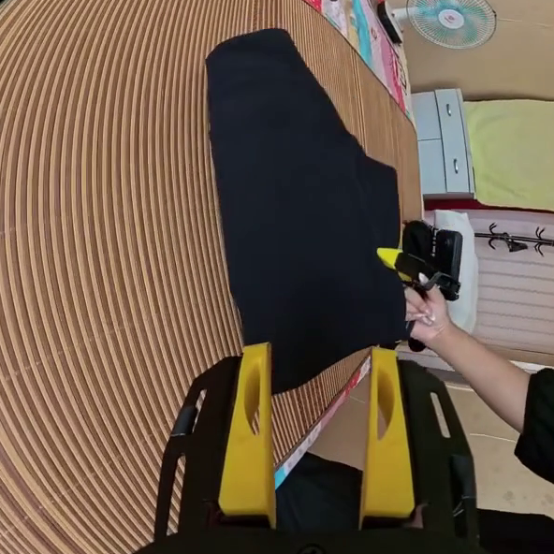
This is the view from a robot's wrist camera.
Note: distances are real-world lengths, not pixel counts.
Euclidean the spot at pixel (x=239, y=288)–the spot at pixel (x=313, y=546): 25.3 centimeters.
lens-to-spot at pixel (x=394, y=515) distance: 4.2 centimeters.
distance from camera to the spot at pixel (x=335, y=394): 45.0 centimeters.
further back: the spot at pixel (x=239, y=288) or the spot at pixel (x=313, y=546): The spot at pixel (x=239, y=288).
the spot at pixel (x=455, y=153) distance from viewpoint: 164.7 centimeters.
the spot at pixel (x=239, y=242) compared to the spot at pixel (x=449, y=182), nearer: The spot at pixel (x=239, y=242).
Distance (the spot at pixel (x=455, y=153), the spot at pixel (x=335, y=394)): 208.0 centimeters.
line length the spot at pixel (x=449, y=182) to the spot at pixel (x=394, y=515): 222.7 centimeters.
